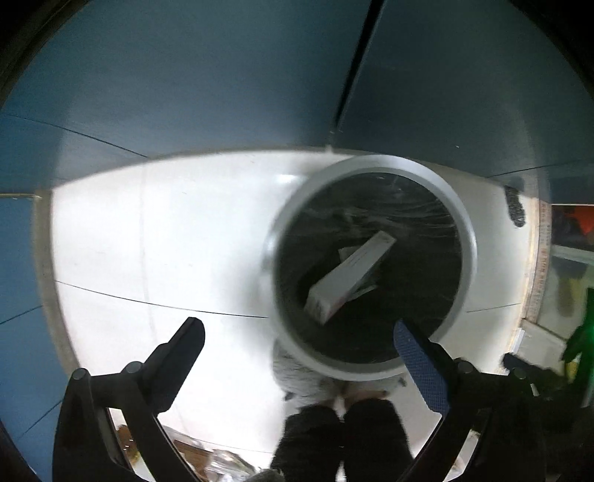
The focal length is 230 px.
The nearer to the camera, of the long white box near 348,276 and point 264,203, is the long white box near 348,276.
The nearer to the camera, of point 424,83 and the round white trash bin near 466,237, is point 424,83.
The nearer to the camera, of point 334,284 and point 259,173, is point 334,284.
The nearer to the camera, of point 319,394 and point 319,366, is point 319,366.
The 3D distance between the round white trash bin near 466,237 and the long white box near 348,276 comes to 151 millimetres.
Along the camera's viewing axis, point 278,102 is 216 millimetres out.
